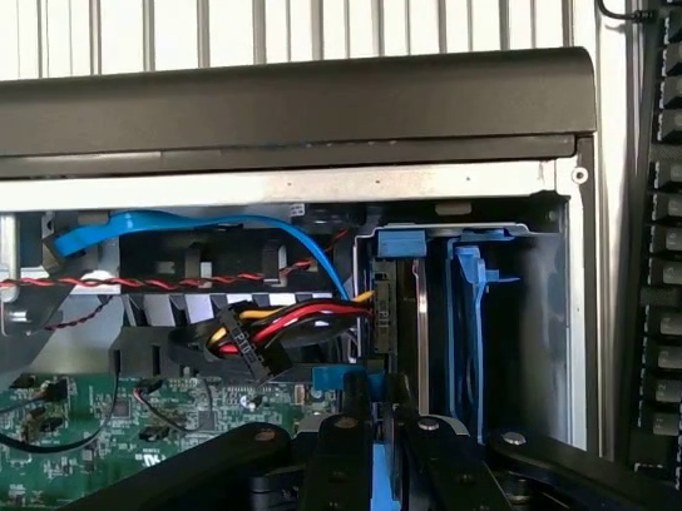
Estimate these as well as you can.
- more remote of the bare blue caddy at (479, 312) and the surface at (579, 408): bare blue caddy at (479, 312)
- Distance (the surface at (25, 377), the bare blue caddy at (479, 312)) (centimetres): 30.6
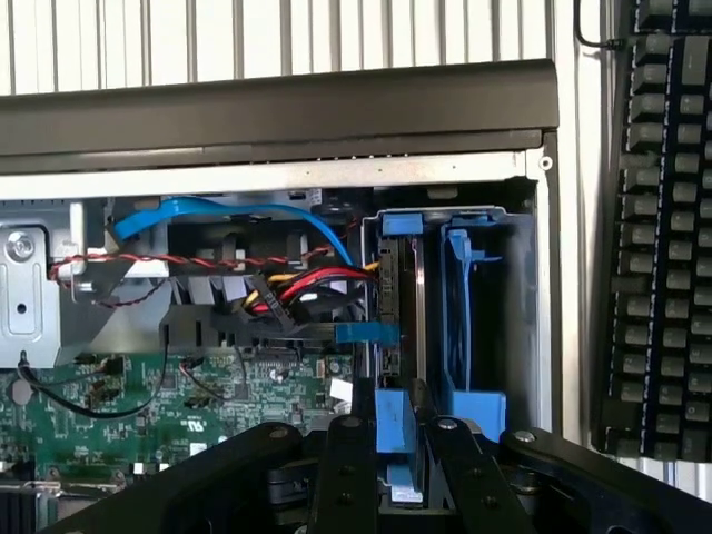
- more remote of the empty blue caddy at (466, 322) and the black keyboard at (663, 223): black keyboard
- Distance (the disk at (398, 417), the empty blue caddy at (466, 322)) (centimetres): 5.3
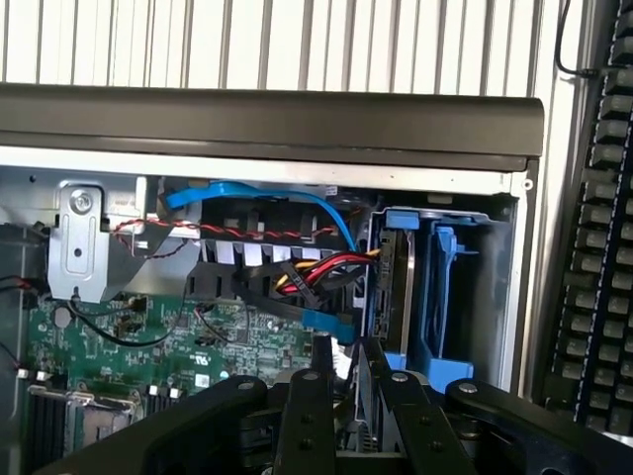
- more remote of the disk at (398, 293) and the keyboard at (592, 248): keyboard
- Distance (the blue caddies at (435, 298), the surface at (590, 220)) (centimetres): 16.3
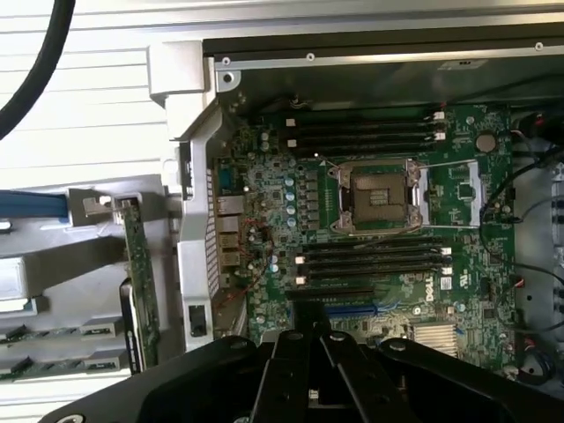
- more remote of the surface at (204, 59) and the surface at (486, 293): surface at (486, 293)
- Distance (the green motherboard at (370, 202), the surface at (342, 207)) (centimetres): 3.0
